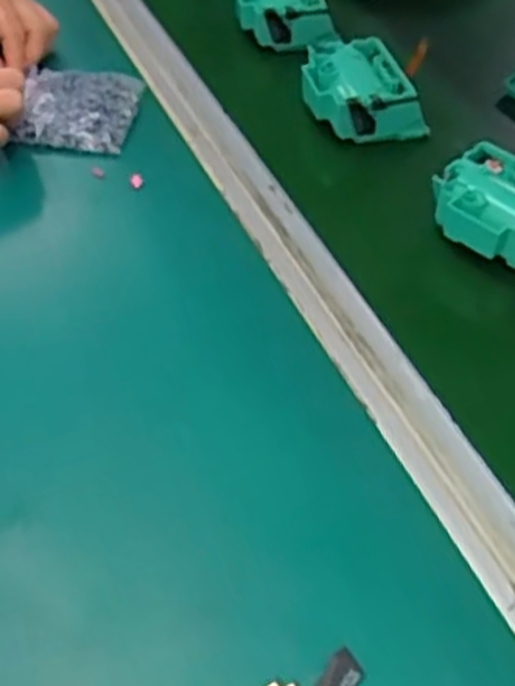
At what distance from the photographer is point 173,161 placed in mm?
607

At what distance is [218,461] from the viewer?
0.46m

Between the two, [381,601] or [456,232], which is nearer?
[381,601]

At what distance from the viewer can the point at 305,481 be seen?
451mm

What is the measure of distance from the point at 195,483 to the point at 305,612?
0.09 metres

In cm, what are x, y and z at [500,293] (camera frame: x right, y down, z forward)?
(14.8, -3.1, 55.7)

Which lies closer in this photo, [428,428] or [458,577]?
[458,577]

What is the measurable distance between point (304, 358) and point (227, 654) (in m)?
0.17

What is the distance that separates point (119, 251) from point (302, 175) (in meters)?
0.17

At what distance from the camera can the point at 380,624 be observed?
39.3cm

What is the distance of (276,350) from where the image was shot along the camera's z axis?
0.50m

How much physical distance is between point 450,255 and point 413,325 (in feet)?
0.16

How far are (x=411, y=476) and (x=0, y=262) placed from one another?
0.28m

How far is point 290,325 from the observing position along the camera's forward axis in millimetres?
514

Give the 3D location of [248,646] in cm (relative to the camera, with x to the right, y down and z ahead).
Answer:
(-0.4, 12.5, 38.9)

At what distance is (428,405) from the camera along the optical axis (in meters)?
0.47

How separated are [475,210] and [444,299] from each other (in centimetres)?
5.9

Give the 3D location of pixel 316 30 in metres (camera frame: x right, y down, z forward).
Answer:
(0.047, -0.249, 0.703)

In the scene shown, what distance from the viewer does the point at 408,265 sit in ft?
1.88

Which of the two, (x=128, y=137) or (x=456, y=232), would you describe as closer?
(x=456, y=232)

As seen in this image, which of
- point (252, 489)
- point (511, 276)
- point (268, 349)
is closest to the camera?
point (252, 489)

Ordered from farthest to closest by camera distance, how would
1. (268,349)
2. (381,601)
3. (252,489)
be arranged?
(268,349), (252,489), (381,601)

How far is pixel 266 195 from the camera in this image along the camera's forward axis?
581mm
